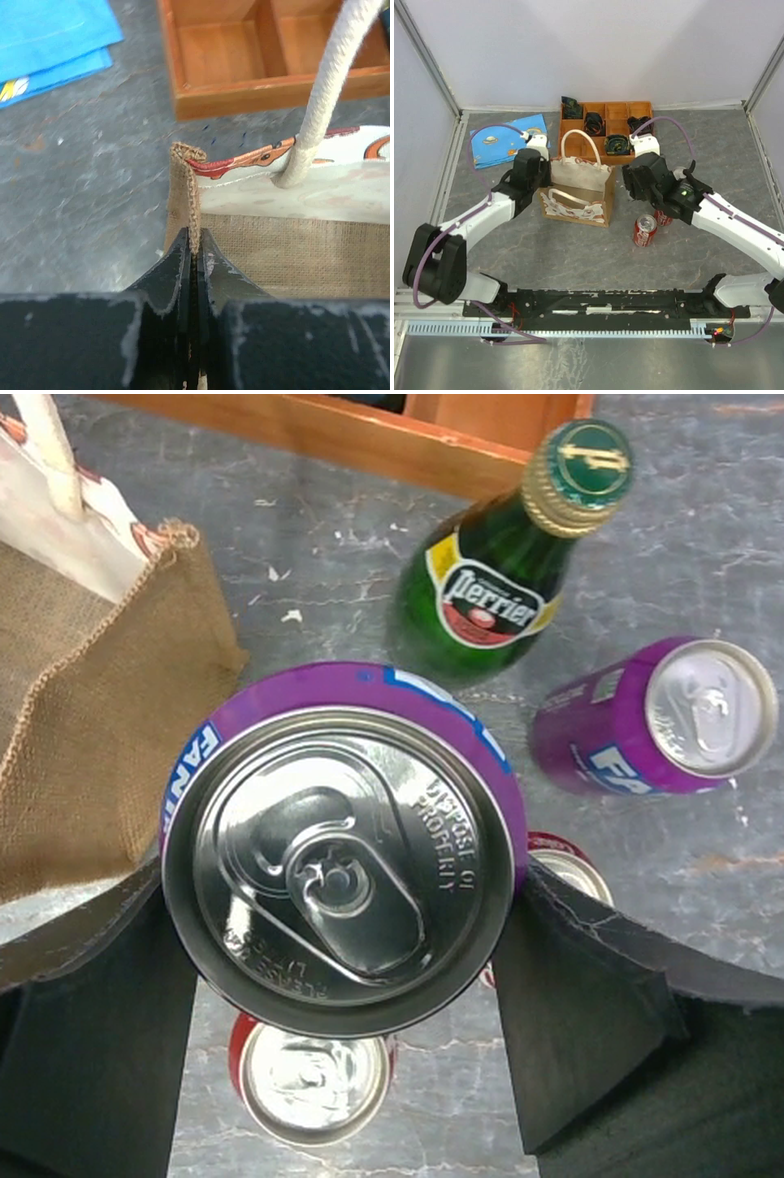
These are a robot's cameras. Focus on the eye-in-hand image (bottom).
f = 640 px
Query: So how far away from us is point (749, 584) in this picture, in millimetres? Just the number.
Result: 381
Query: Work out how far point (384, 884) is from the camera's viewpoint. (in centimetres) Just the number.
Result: 10.4
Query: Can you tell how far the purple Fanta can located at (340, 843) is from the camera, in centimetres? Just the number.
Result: 10.3
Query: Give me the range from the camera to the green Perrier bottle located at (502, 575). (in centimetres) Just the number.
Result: 21.7
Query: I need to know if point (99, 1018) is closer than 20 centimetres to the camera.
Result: yep
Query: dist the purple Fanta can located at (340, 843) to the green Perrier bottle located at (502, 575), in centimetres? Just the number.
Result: 14.7
